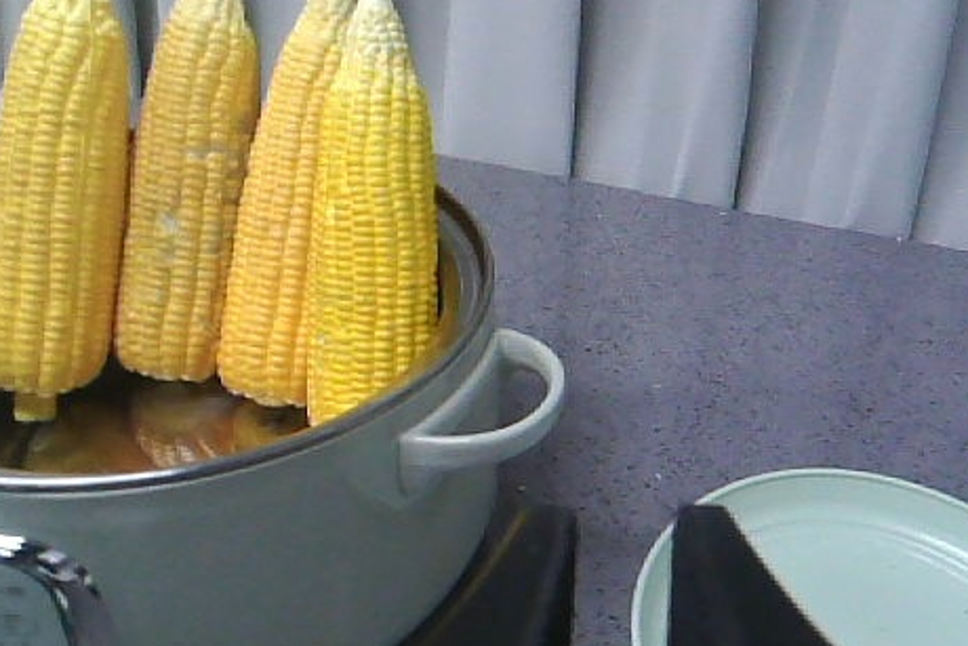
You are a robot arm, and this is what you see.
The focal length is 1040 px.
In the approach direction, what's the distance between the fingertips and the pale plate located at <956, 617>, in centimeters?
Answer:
26.8 centimeters
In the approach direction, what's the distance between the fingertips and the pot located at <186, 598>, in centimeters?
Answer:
16.1 centimeters
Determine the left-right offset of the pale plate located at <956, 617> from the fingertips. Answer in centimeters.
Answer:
Right by 14.3 centimeters
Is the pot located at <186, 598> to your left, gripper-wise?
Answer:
Yes
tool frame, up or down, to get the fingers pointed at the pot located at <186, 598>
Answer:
Down
